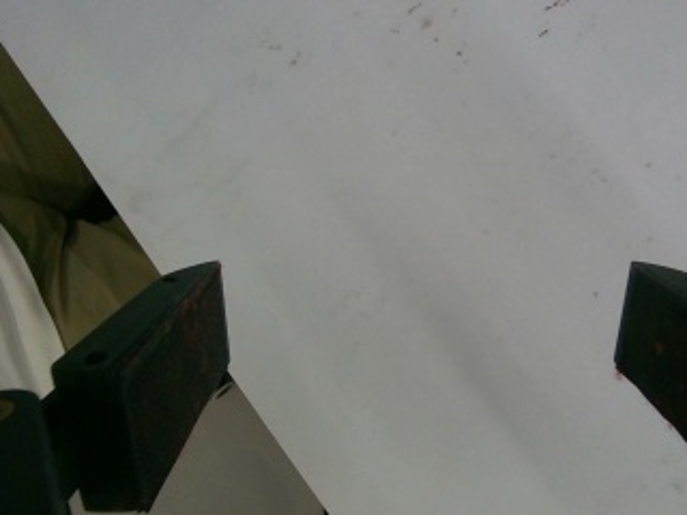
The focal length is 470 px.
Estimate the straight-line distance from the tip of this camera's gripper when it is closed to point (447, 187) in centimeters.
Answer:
14.8

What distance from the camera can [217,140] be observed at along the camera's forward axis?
10.84 inches

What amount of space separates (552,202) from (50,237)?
442 millimetres

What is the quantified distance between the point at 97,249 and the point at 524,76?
383 mm

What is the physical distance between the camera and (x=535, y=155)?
0.783ft

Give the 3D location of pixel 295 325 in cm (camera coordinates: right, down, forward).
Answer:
(-2.6, 3.7, 25.9)

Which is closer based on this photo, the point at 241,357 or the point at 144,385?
the point at 144,385

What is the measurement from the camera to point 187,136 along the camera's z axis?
27.9 centimetres

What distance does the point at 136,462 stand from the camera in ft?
0.22

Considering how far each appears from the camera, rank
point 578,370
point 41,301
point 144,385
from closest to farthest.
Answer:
point 144,385, point 578,370, point 41,301

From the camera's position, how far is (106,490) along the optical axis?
0.07m

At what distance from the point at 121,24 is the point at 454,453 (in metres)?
0.31

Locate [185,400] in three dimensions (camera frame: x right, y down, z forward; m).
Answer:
(-0.027, 0.025, 0.083)

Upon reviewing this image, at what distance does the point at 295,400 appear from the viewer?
0.26 m

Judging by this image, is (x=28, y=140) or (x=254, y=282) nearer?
(x=254, y=282)

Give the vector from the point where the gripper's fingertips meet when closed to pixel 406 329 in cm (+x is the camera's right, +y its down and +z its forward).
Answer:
(1.7, 3.2, 13.6)

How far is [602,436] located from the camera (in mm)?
229

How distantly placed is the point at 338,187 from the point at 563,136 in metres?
0.12

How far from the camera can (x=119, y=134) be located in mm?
285

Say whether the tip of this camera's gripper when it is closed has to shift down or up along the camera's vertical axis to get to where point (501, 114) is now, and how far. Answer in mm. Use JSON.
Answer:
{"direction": "up", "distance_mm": 83}

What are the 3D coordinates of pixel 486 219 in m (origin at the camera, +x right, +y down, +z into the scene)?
(0.076, -0.020, 0.242)

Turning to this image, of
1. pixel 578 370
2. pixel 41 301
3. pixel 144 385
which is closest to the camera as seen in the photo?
pixel 144 385

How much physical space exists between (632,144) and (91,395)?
0.849 feet

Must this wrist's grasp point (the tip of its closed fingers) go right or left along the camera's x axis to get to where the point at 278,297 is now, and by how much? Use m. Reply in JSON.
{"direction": "left", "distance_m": 0.053}

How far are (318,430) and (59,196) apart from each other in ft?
1.33

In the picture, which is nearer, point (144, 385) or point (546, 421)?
point (144, 385)

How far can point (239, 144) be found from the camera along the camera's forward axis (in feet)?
0.90
